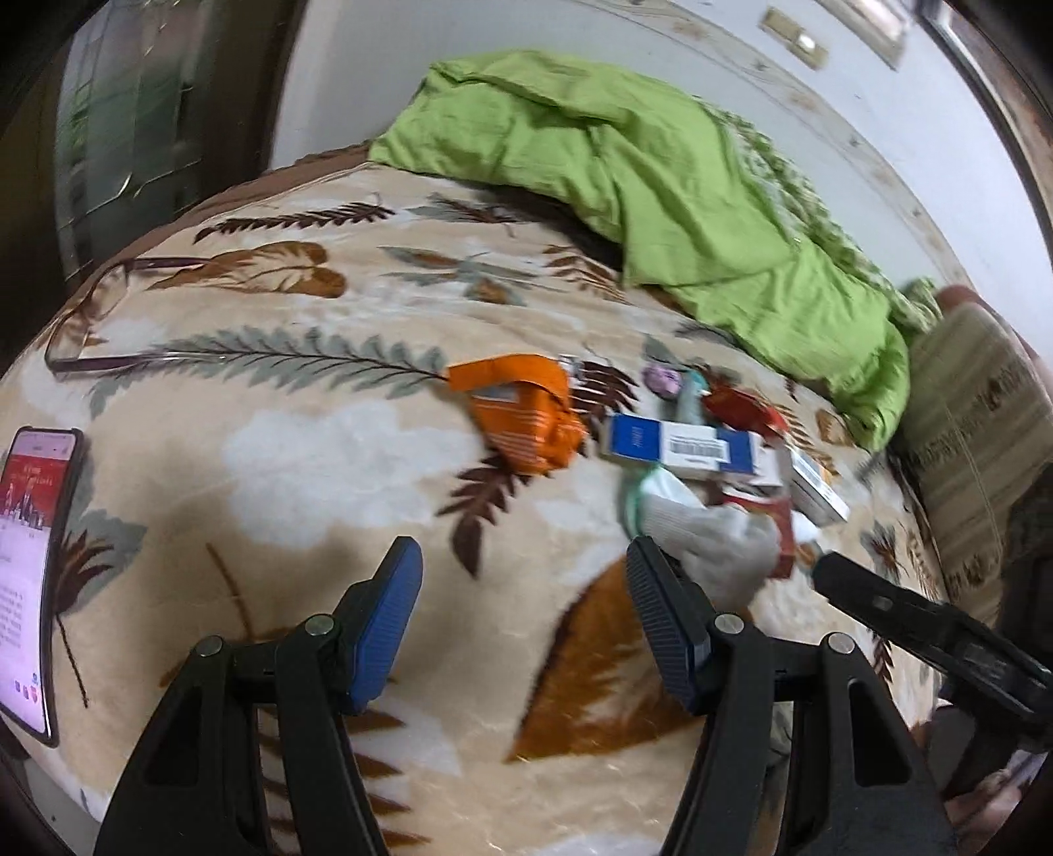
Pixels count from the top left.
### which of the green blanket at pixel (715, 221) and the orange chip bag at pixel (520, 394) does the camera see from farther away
The green blanket.

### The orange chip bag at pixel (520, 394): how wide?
5.4 centimeters.

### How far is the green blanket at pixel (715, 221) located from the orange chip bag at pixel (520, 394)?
47.5 centimeters.

